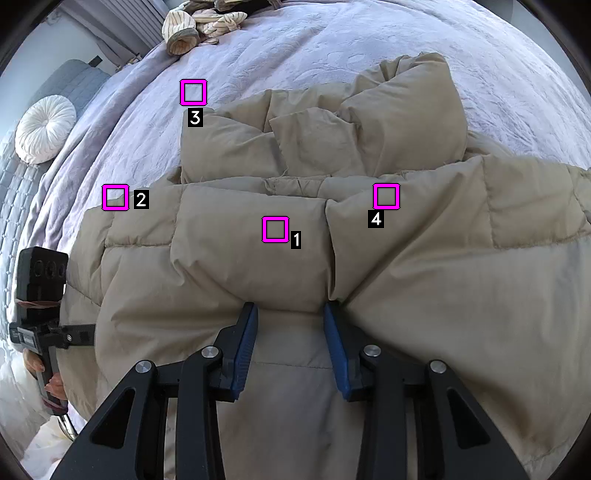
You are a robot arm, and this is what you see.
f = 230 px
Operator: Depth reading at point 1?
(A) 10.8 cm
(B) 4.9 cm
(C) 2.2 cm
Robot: A
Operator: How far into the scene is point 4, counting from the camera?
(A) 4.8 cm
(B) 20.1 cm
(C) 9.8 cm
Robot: C
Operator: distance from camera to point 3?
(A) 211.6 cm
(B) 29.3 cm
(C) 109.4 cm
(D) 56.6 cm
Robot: B
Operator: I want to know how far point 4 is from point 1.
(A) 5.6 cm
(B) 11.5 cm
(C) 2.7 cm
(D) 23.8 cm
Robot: A
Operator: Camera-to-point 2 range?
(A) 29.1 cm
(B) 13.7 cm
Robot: A
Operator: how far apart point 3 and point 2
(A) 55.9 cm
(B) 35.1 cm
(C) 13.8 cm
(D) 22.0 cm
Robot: D
